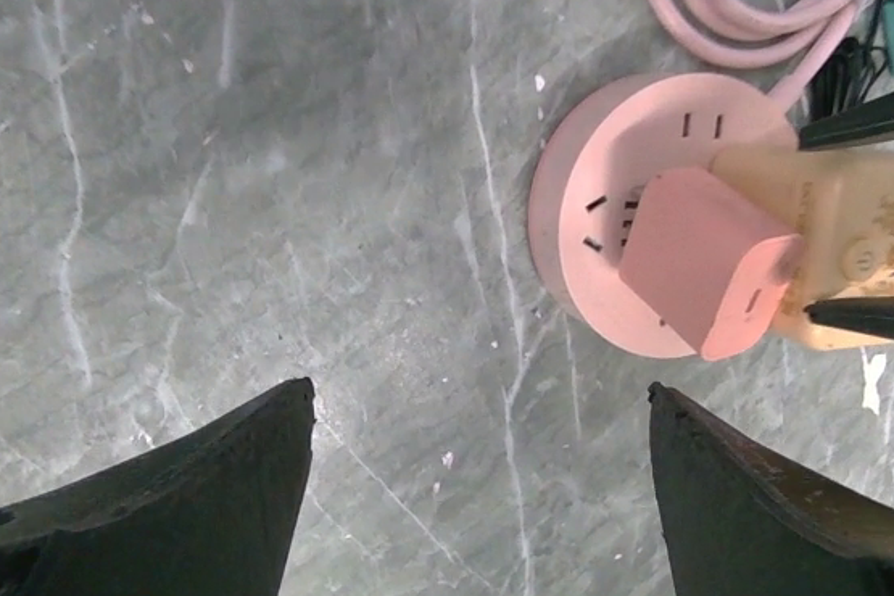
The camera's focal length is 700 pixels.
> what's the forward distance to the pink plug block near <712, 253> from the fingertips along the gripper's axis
~0.053 meters
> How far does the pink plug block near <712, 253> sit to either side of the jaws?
right by 0.061 meters
